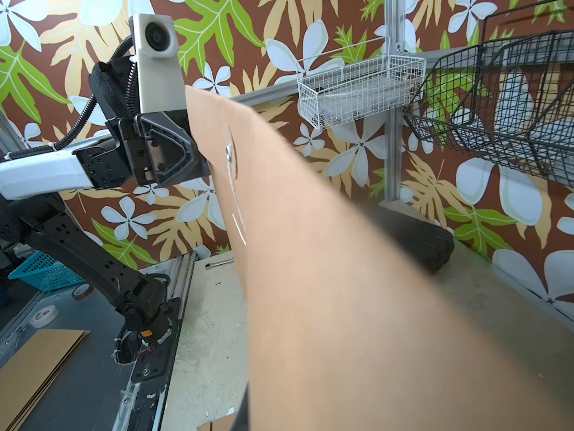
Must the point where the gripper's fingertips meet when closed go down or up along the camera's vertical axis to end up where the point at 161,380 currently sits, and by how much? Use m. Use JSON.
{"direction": "down", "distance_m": 0.265}

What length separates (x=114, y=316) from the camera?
0.648 meters

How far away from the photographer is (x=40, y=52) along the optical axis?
20.23 inches

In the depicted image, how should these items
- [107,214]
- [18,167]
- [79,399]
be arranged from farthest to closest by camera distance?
1. [107,214]
2. [79,399]
3. [18,167]

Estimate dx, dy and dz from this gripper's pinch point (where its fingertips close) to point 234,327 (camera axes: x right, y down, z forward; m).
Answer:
(-0.117, 0.190, 0.456)

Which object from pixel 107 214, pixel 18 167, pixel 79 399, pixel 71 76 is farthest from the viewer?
pixel 107 214

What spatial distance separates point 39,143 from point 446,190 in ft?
3.518

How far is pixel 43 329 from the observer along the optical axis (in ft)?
2.044

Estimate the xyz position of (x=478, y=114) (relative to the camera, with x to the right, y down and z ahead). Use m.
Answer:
(0.384, -0.189, 0.514)

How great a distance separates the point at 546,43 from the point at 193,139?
1.648 ft

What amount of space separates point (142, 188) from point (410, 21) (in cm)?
84.0

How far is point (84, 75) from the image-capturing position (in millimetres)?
551

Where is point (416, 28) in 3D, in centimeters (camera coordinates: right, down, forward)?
(31.5, -42.7, 61.4)

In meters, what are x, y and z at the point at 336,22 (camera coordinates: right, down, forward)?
(0.126, -0.468, 0.638)

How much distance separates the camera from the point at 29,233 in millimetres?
370

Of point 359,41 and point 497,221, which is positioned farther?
point 359,41

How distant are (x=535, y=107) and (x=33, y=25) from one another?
99.0 cm

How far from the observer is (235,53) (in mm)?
611

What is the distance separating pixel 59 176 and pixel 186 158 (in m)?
0.236

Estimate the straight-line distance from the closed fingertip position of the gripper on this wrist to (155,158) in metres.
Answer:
0.222

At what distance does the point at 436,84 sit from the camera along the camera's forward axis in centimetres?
59.4

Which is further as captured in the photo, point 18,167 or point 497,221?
point 497,221

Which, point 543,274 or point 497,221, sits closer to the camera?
point 543,274

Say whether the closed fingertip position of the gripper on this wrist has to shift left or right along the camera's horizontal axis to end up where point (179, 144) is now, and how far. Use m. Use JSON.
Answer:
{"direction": "left", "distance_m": 0.098}

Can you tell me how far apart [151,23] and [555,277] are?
0.715 meters

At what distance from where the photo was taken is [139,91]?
256mm

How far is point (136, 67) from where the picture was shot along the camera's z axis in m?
0.243
